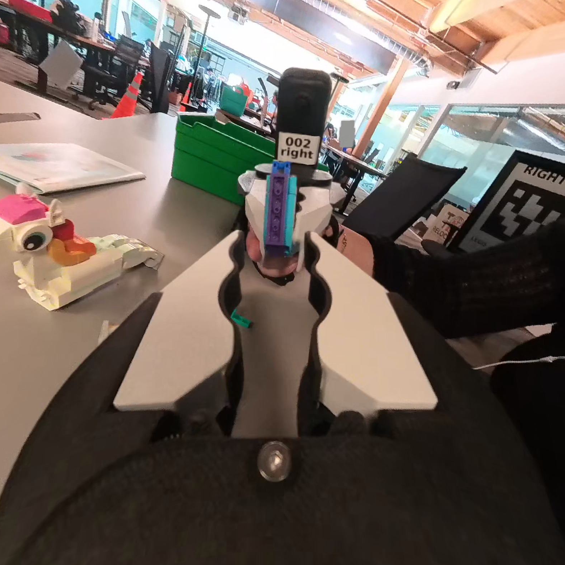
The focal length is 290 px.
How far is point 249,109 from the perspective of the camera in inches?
165.92

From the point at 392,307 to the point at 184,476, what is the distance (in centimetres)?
6.9

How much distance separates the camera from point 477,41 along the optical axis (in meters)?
4.660

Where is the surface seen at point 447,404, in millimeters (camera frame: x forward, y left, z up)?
(66, -36, -26)

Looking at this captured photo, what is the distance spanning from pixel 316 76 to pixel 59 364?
0.274 meters

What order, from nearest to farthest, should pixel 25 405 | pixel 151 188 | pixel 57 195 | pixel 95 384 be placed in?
pixel 95 384 < pixel 25 405 < pixel 57 195 < pixel 151 188

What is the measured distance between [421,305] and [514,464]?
0.341m

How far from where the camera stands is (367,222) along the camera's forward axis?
1.096m

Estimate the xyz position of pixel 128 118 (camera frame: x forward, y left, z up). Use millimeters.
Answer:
(717, 399, 430)

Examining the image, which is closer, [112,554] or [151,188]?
[112,554]

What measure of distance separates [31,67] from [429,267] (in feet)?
21.037

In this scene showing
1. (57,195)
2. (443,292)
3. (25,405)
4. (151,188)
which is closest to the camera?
(25,405)

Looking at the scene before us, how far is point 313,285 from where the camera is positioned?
0.108 meters

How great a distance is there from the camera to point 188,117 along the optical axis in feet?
1.545

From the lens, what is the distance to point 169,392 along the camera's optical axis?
0.217ft

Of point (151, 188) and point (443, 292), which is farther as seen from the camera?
point (151, 188)

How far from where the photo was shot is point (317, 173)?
0.270 m

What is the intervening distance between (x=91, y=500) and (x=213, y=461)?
19 millimetres

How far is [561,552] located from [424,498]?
0.021m

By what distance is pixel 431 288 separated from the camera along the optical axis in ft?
1.213

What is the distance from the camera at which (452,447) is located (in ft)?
0.193

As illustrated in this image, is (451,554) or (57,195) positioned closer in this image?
(451,554)

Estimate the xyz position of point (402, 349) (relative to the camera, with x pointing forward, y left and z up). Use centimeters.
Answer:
(7.8, -3.2, -1.7)
